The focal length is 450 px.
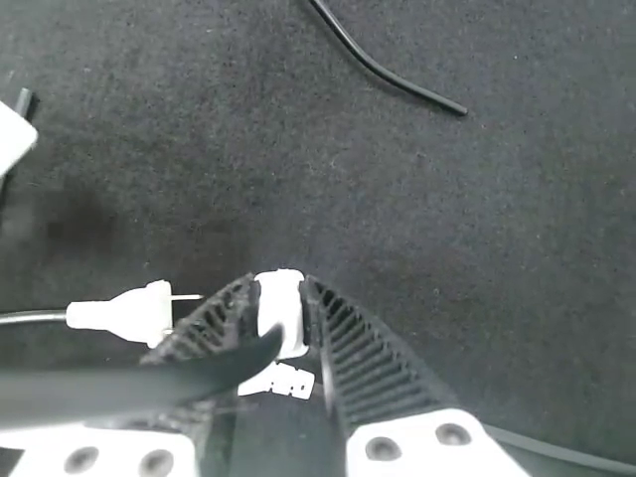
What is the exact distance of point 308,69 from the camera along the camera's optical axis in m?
0.194

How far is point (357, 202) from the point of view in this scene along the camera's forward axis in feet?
0.607

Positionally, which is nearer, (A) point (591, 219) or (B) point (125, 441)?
(B) point (125, 441)

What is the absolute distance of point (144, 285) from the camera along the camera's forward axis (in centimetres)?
17.8

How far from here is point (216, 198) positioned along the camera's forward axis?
18.5cm

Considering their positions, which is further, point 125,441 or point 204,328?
point 204,328

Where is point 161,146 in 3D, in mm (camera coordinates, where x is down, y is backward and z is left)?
(-35, -188, 63)

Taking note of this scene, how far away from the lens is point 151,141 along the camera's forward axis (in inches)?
7.40

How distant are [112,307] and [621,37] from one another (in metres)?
0.241

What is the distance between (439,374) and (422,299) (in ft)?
0.094

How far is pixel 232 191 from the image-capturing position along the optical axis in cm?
18.5

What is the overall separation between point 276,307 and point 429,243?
0.263ft

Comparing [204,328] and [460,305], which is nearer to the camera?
[204,328]

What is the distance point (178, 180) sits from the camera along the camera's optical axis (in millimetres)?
186

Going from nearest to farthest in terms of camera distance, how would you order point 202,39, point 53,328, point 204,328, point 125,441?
point 125,441
point 204,328
point 53,328
point 202,39

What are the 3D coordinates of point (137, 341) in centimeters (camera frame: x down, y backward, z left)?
(4.2, -17.5, 6.8)

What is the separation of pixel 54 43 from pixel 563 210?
226 mm

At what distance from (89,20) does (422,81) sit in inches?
5.77

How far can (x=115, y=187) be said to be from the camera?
0.185m

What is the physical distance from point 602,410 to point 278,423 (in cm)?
12.4

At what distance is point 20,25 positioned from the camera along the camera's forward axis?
19.6 centimetres

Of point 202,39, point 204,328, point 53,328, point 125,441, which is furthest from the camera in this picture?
point 202,39

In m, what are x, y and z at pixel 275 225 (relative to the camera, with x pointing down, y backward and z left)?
(-0.003, -0.183, 0.015)
